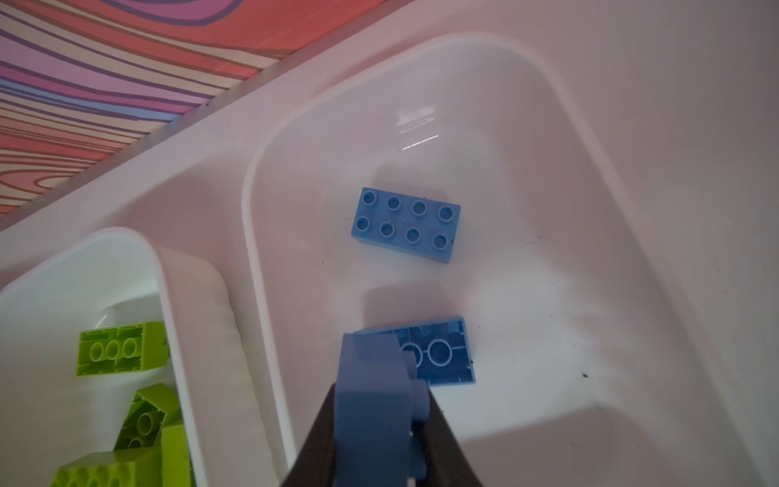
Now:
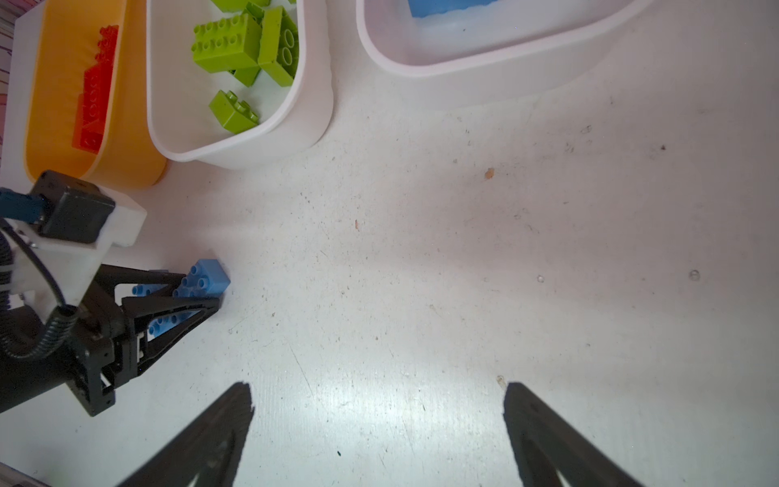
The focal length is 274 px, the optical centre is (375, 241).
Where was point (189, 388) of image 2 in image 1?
out of view
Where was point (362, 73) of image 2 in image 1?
hidden
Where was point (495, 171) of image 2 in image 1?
out of view
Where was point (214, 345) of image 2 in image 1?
out of view
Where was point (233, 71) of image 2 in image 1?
out of view
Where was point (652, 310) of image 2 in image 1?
out of view
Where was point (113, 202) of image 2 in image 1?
moved
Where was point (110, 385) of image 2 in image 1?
out of view
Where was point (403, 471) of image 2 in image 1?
out of view
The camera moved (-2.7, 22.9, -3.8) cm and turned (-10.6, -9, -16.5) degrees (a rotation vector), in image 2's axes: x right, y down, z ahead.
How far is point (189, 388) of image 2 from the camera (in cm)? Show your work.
In image 1: out of view, so can't triangulate
Depth by eye ≈ 28.5 cm
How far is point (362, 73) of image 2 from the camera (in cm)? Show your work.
In image 1: hidden, so can't triangulate
Depth by eye ≈ 24.3 cm
